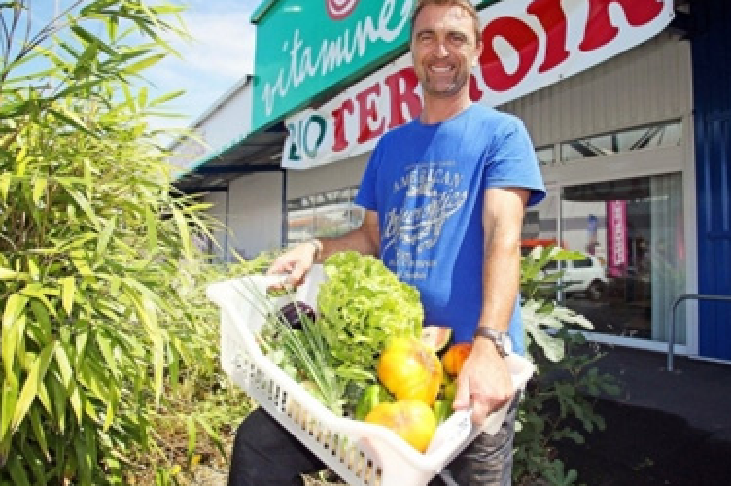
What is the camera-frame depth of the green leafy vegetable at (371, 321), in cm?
129.1
